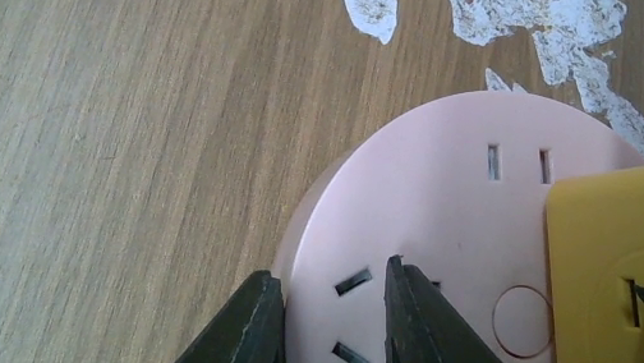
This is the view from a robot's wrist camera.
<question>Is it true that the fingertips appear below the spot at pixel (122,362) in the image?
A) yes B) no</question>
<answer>B</answer>
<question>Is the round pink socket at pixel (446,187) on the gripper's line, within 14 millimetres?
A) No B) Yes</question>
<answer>A</answer>
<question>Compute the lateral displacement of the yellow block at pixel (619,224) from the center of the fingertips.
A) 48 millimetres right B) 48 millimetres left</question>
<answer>A</answer>
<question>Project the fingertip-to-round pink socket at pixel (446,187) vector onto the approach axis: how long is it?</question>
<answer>14 millimetres</answer>
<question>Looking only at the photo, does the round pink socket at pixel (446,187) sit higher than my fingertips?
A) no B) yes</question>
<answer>B</answer>
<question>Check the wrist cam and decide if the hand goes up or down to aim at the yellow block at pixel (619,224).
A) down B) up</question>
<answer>B</answer>
